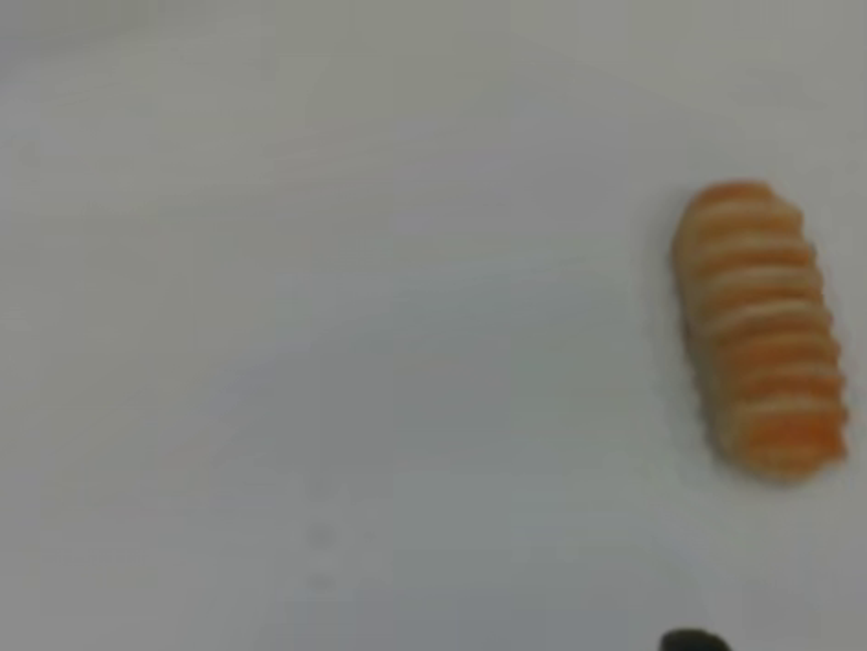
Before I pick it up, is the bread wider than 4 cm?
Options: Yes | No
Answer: Yes
